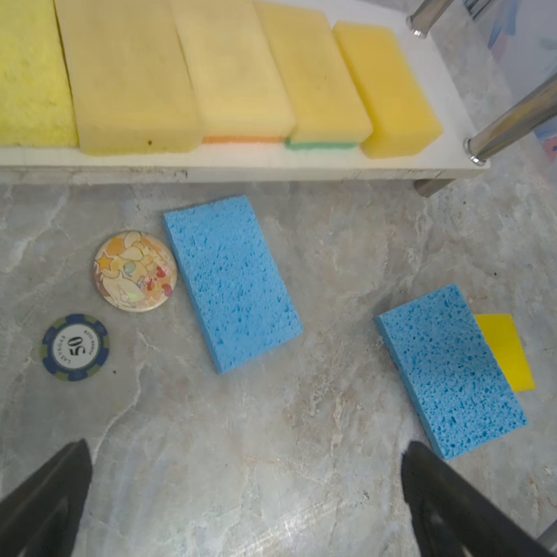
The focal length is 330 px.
- The poker chip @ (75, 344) is the destination. Which way should the light blue sponge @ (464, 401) be pushed: left or right?
a: right
b: left
- b: left
- If the gripper moves 0.05m forward, will its fingertips undershoot the poker chip?
a: No
b: Yes
- b: Yes
- Is 0.3m forward too short, in the sense that the gripper's fingertips would stop short of the light blue sponge?
a: No
b: Yes
- a: No
